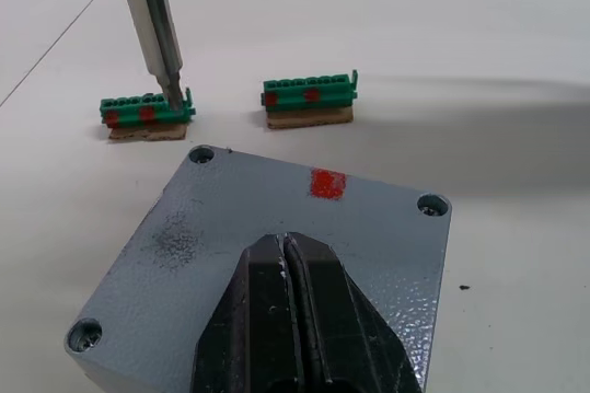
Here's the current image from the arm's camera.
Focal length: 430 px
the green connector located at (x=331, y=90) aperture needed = 15 mm
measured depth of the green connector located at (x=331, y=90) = 216 mm
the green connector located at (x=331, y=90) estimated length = 47 mm
